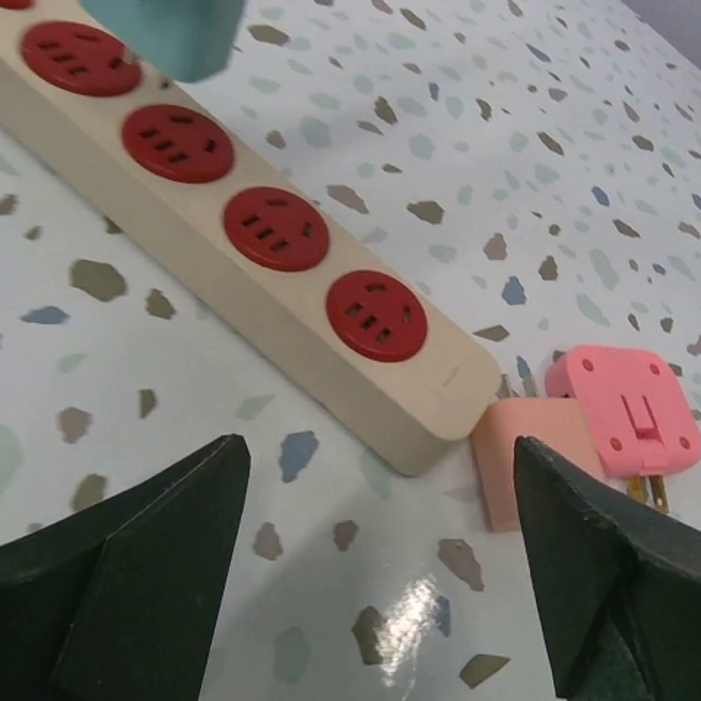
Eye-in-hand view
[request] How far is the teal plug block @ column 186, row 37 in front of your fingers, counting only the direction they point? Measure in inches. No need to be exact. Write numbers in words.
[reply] three inches
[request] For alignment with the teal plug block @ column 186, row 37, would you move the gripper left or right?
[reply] left
